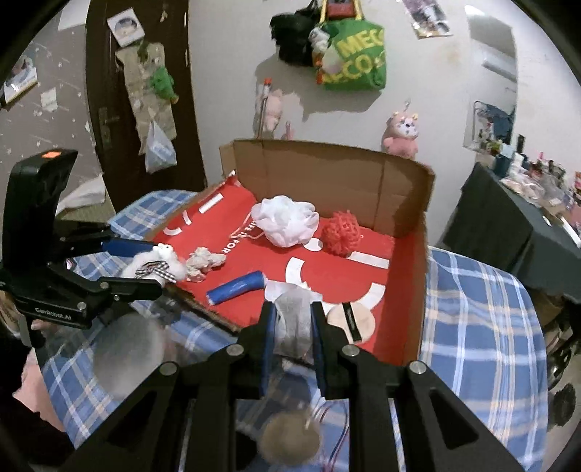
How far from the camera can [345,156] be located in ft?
1.035

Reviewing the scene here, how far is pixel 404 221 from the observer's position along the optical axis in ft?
1.085

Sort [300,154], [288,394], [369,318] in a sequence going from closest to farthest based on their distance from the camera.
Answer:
[288,394] < [369,318] < [300,154]

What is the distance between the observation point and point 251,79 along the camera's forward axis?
1038 millimetres

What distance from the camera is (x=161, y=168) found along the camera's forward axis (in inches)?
45.35

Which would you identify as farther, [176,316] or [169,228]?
[169,228]

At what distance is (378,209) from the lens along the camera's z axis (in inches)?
13.47

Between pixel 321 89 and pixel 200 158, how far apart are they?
3.538ft

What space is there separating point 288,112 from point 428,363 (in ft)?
4.310

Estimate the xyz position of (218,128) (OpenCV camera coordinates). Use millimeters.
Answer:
(-515, -882, 1351)

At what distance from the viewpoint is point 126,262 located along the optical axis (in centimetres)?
33.5

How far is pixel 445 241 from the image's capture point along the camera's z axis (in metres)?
1.135

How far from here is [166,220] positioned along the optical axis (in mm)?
306

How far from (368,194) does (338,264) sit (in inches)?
4.96

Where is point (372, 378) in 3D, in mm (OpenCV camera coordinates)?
(27, 42, 62)

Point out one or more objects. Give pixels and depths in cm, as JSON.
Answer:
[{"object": "box", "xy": [327, 171], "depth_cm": 34.5}, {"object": "plush toy", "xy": [160, 260], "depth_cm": 18.5}]

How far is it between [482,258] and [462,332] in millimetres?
737

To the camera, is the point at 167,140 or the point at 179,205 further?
the point at 167,140
